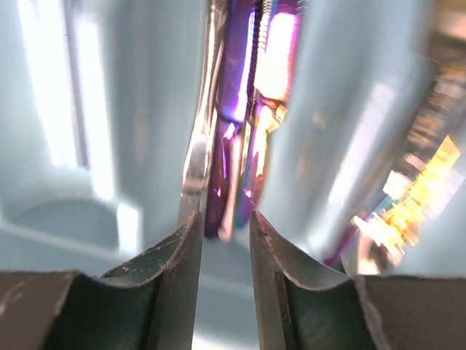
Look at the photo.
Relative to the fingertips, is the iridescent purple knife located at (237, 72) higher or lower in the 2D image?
higher
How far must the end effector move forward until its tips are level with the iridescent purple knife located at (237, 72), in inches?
3.4
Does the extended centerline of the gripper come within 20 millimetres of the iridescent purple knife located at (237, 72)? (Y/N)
N
